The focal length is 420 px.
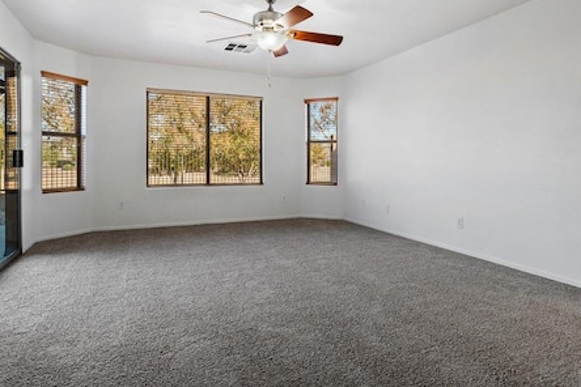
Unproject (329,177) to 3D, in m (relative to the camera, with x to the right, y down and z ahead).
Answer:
(0.73, -0.31, 7.67)

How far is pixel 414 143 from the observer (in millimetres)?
5610

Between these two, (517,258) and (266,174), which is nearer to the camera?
(517,258)

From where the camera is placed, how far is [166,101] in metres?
7.01

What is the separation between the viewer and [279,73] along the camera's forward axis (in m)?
7.36

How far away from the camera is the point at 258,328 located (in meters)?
2.87

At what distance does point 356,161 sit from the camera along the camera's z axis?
23.1 ft

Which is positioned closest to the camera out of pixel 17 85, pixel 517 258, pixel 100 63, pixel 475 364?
pixel 475 364

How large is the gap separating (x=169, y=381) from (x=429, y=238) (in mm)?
3987

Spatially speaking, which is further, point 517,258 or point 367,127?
point 367,127

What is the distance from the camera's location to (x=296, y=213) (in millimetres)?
7953

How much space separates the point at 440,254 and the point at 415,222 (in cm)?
89

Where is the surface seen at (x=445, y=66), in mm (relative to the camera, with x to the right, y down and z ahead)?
(1934, -1587, 4980)

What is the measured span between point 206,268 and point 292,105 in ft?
13.8

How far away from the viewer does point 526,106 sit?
3.94 m

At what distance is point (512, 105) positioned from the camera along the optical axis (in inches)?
161

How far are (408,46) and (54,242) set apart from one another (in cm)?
542

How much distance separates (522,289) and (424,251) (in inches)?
59.5

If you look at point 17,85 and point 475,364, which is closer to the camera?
point 475,364

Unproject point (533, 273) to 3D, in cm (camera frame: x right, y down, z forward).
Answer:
(234, 77, 394)

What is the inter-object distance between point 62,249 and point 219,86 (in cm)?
346

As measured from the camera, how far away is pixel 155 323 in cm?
301

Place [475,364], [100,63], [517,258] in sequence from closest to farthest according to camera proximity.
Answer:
1. [475,364]
2. [517,258]
3. [100,63]
